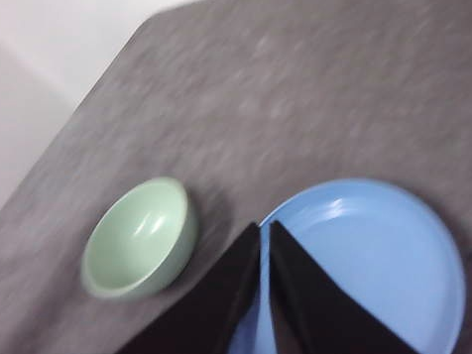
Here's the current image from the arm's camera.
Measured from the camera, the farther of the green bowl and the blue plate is the green bowl.
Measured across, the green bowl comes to 135 millimetres.
